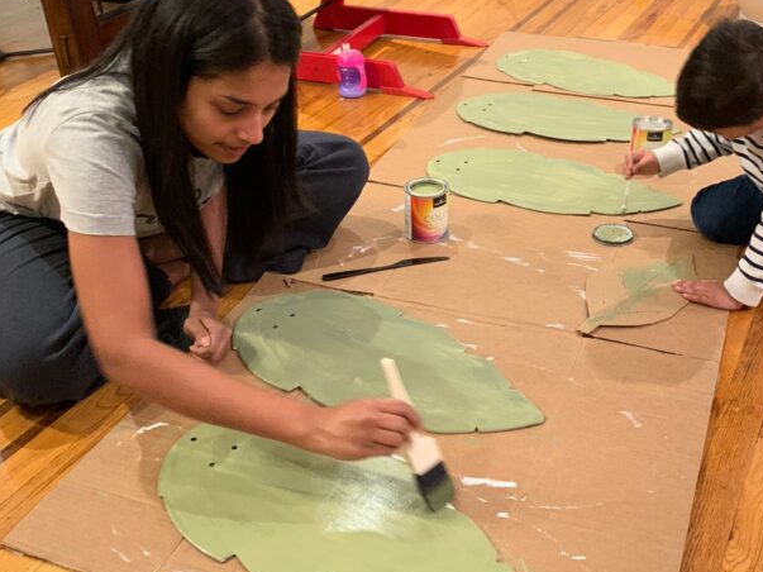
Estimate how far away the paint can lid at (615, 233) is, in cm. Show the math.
Edges: (591, 236), (634, 233)
Actual size ≈ 8.3 cm
Apparent size = √((634 − 591)² + (236 − 233)²) = 43 px
Focal length ≈ 940 px
Depth = focal length × actual size / apparent size = 940 × 8.3 / 43 = 181.4 cm
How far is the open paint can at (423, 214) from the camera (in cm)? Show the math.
Edges: (426, 176), (425, 244)
Actual size ≈ 12.9 cm
Apparent size = √((426 − 425)² + (244 − 176)²) = 68 px
Depth = focal length × actual size / apparent size = 940 × 12.9 / 68 = 178.3 cm
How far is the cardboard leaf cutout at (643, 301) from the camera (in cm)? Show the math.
Edges: (585, 295), (695, 274)
Actual size ≈ 19.8 cm
Apparent size = √((695 − 585)² + (295 − 274)²) = 112 px
Depth = focal length × actual size / apparent size = 940 × 19.8 / 112 = 166.2 cm
